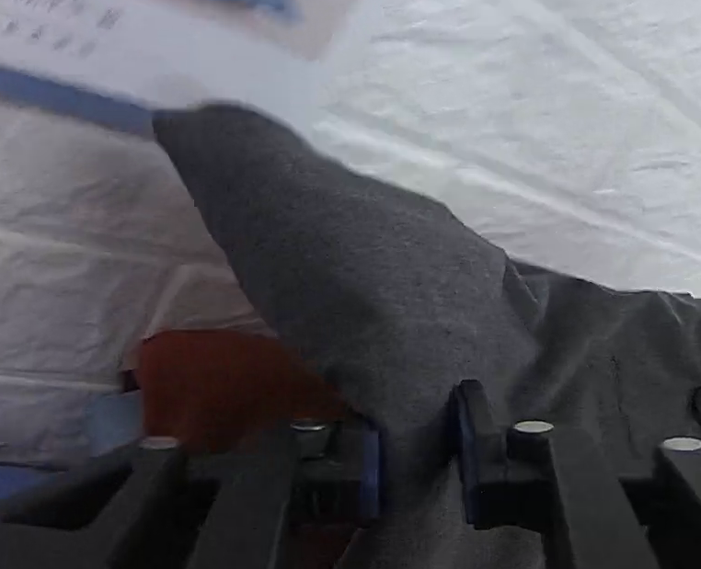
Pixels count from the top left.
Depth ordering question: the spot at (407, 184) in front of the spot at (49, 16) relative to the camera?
no
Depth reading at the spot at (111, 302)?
23.8 centimeters
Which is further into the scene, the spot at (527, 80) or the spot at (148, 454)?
the spot at (527, 80)
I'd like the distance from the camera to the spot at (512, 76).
24.6 centimeters
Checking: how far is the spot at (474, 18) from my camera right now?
21.9 centimeters
